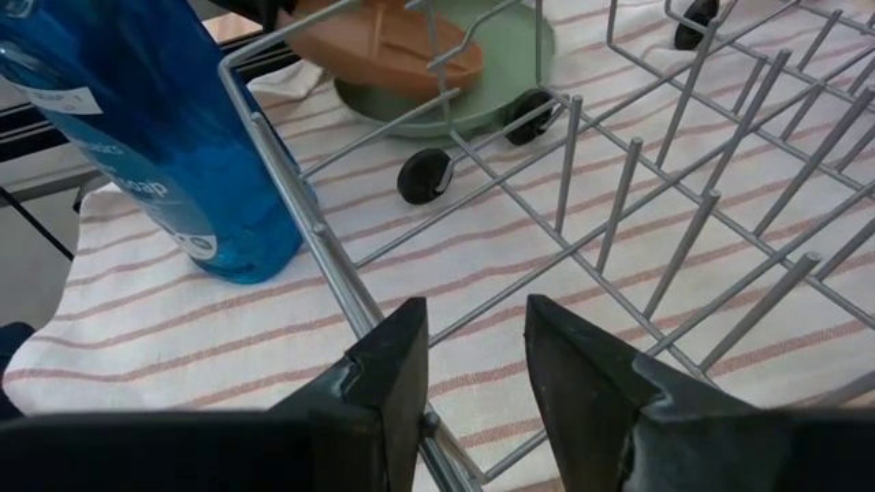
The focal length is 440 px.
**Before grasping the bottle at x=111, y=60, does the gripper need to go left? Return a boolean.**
True

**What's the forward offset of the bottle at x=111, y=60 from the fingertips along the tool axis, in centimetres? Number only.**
11.8

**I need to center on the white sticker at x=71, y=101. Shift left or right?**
left

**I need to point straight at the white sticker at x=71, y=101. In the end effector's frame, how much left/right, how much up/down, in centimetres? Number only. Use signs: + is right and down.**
(-18.1, -4.6)

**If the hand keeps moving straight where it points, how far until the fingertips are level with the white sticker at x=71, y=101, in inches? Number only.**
4.6

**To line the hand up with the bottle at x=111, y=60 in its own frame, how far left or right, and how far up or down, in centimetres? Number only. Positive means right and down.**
(-15.9, -6.3)

